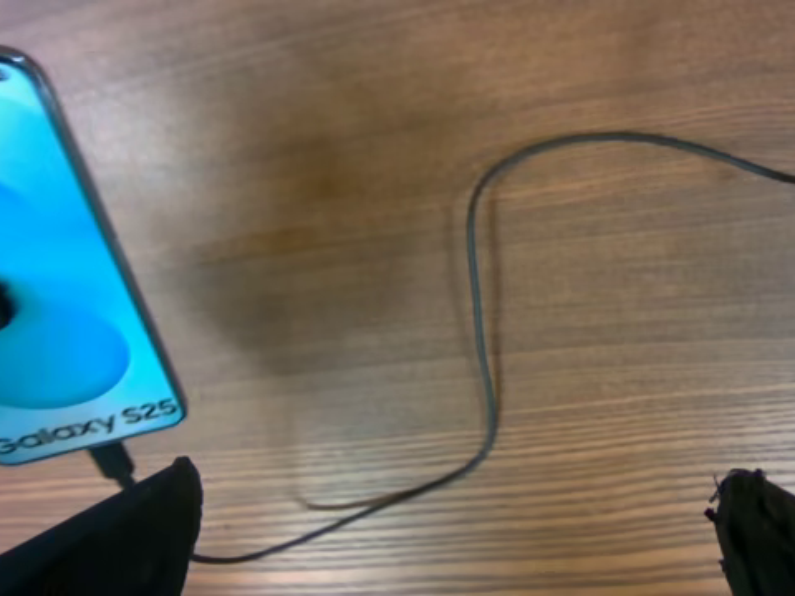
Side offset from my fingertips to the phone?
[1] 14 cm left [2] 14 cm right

[1]

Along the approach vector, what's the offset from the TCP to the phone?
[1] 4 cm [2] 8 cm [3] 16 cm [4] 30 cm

[2]

